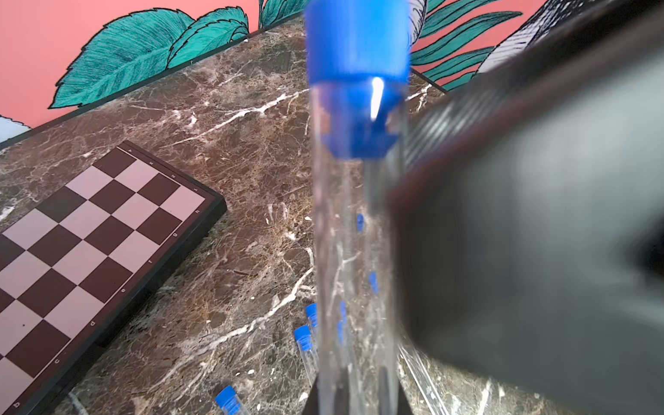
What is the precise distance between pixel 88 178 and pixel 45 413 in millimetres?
211

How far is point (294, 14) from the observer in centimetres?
61.6

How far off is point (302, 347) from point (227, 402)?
2.95 inches

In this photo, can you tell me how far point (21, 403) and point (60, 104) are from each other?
1.207ft

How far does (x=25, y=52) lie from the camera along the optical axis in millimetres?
379

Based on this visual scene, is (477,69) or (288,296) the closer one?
(288,296)

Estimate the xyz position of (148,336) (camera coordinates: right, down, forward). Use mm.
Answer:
(-175, 117, 288)

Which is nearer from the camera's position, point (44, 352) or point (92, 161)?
point (44, 352)

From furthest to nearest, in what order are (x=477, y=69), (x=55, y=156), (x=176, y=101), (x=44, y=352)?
(x=477, y=69) → (x=176, y=101) → (x=55, y=156) → (x=44, y=352)

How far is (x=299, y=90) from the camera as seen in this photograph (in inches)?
19.45

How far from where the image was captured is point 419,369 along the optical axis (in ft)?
0.953

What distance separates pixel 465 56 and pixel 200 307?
0.559m

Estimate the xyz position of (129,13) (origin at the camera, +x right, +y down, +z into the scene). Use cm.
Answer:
(-27.8, -25.1, 42.7)

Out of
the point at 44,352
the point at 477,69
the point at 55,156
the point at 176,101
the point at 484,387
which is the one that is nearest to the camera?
the point at 44,352

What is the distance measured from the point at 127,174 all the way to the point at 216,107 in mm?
165

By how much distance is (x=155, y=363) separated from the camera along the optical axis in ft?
0.907

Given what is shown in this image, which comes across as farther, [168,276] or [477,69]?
[477,69]

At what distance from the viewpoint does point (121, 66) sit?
46.0 centimetres

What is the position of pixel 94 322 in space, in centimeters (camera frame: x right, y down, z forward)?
(-20.6, 9.5, 26.4)

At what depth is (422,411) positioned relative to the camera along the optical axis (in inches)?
10.72

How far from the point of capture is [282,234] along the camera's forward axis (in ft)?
1.168

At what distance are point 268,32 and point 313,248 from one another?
43.3cm

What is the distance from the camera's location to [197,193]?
13.42 inches
